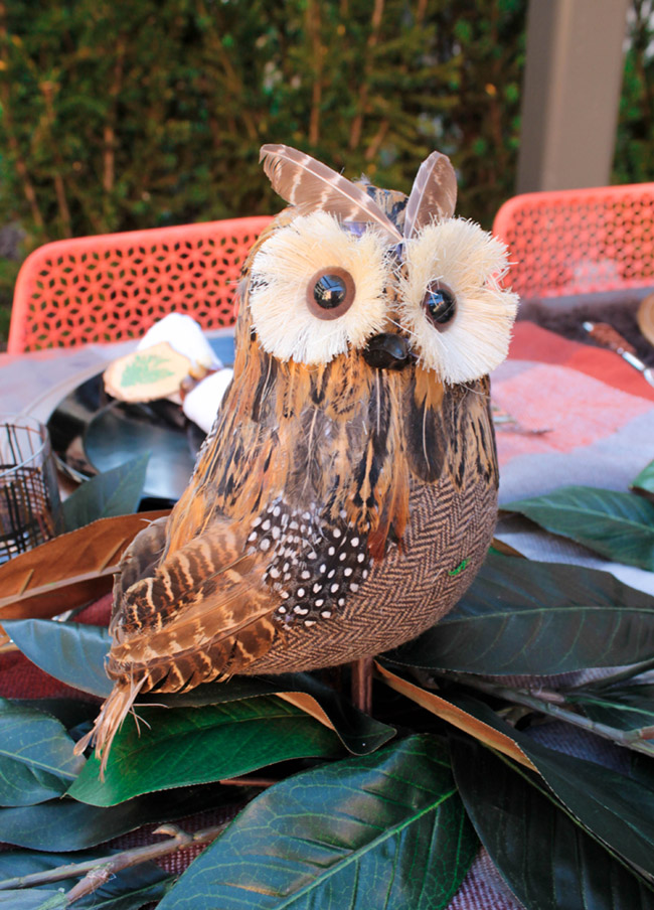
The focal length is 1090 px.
Estimate the camera's range to the black plate at [128, 434]. (in centimetres) Roughly is fine.
84 centimetres
Along the viewing direction, how far away is point [264, 616]? (in centimetres) Roughly is fine.
50 centimetres
Checking: how far is point [414, 753] from my camera right now? (in centimetres) Roughly is fine.
55 centimetres
Camera-to-point [508, 389] range? (in centimetres) Roughly is fine.
100 centimetres
Tell me how far it is between point [187, 712] and the black plate at [128, 434]. (in centimetres) Roughly is fine.
33 centimetres
